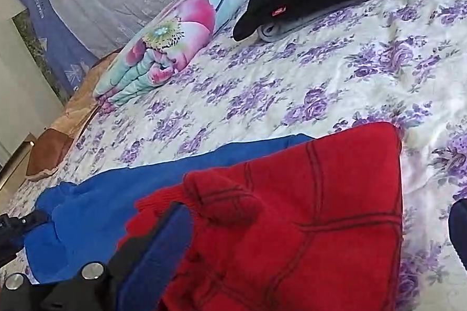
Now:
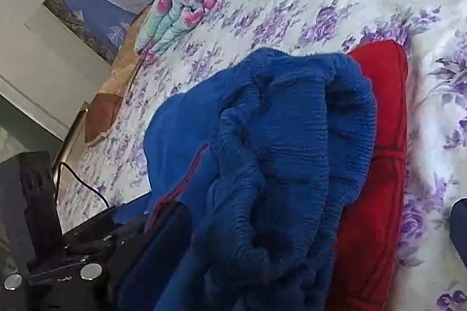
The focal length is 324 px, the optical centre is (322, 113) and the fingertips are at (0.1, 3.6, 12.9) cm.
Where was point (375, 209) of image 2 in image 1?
[376, 266]
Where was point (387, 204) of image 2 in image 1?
[388, 263]
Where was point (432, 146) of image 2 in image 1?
[429, 219]
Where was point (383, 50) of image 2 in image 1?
[380, 130]
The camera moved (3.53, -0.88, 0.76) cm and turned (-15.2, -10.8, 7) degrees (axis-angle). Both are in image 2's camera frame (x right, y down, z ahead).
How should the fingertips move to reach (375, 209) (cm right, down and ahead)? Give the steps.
In image 1: (376, 266)
Lens distortion: too large to triangulate
Depth by eye: about 11.3 cm
Right of the camera: about 1.9 cm
Down from the camera: about 3.5 cm
Offset = (right, down, depth) - fingertips = (1.9, 3.5, 11.3) - (0.1, 3.6, 12.9) = (1.8, -0.1, -1.6) cm
Would closing now pinch that exact spot? yes
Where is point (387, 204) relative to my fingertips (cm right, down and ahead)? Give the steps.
In image 1: (388, 263)
Lens distortion: too large to triangulate
Depth by eye: about 11.3 cm
Right of the camera: about 2.4 cm
Down from the camera: about 3.3 cm
Offset = (right, down, depth) - fingertips = (2.4, 3.3, 11.3) - (0.1, 3.6, 12.9) = (2.3, -0.3, -1.6) cm
Would closing now pinch that exact spot? maybe
